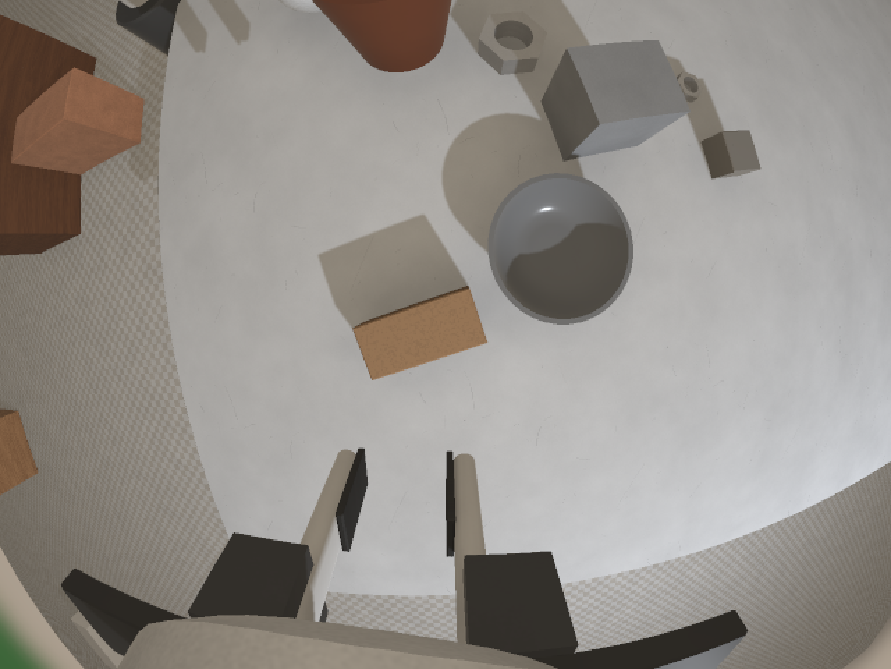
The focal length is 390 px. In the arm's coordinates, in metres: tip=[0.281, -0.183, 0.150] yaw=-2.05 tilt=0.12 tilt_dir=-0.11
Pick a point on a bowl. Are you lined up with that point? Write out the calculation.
Bowl: at (560, 248)
Going straight down, the gripper lands at: (435, 359)
Error right in the image: about 0.075 m
Error up in the image: about 0.072 m
Image right, in the arm's axes = (cos(yaw), sin(yaw)) = (cos(-2.05), sin(-2.05)) = (-0.461, -0.887)
Image up, in the arm's axes = (-sin(yaw), cos(yaw)) = (0.887, -0.461)
Move = error right * image right + error up * image up = 0.075 * (-0.461, -0.887) + 0.072 * (0.887, -0.461) = (0.029, -0.100) m
Target = tip + move = (0.281, -0.183) + (0.029, -0.100) = (0.310, -0.283) m
Distance to move = sqrt(0.029^2 + (-0.100)^2) = 0.104 m
Lined up (within 0.02 m)? 0.104 >= 0.02, so no
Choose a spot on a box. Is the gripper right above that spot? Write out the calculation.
Box: at (421, 333)
Going straight down, the gripper lands at: (435, 359)
Error right in the image: about -0.007 m
Error up in the image: about 0.021 m
Image right, in the arm's axes = (cos(yaw), sin(yaw)) = (cos(-2.05), sin(-2.05)) = (-0.461, -0.887)
Image up, in the arm's axes = (-sin(yaw), cos(yaw)) = (0.887, -0.461)
Move = error right * image right + error up * image up = -0.007 * (-0.461, -0.887) + 0.021 * (0.887, -0.461) = (0.022, -0.003) m
Target = tip + move = (0.281, -0.183) + (0.022, -0.003) = (0.303, -0.186) m
Distance to move = sqrt(0.022^2 + (-0.003)^2) = 0.022 m
Lined up (within 0.02 m)? 0.022 >= 0.02, so no
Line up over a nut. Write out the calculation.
Nut: at (514, 29)
Going straight down, the gripper lands at: (435, 359)
Error right in the image: about 0.048 m
Error up in the image: about 0.221 m
Image right, in the arm's axes = (cos(yaw), sin(yaw)) = (cos(-2.05), sin(-2.05)) = (-0.461, -0.887)
Image up, in the arm's axes = (-sin(yaw), cos(yaw)) = (0.887, -0.461)
Move = error right * image right + error up * image up = 0.048 * (-0.461, -0.887) + 0.221 * (0.887, -0.461) = (0.174, -0.144) m
Target = tip + move = (0.281, -0.183) + (0.174, -0.144) = (0.455, -0.327) m
Distance to move = sqrt(0.174^2 + (-0.144)^2) = 0.226 m
Already lined up (within 0.02 m)? 0.226 >= 0.02, so no
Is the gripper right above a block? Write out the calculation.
Block: at (611, 98)
Going straight down, the gripper lands at: (435, 359)
Error right in the image: about 0.086 m
Error up in the image: about 0.144 m
Image right, in the arm's axes = (cos(yaw), sin(yaw)) = (cos(-2.05), sin(-2.05)) = (-0.461, -0.887)
Image up, in the arm's axes = (-sin(yaw), cos(yaw)) = (0.887, -0.461)
Move = error right * image right + error up * image up = 0.086 * (-0.461, -0.887) + 0.144 * (0.887, -0.461) = (0.088, -0.143) m
Target = tip + move = (0.281, -0.183) + (0.088, -0.143) = (0.369, -0.326) m
Distance to move = sqrt(0.088^2 + (-0.143)^2) = 0.168 m
Lined up (within 0.02 m)? 0.168 >= 0.02, so no
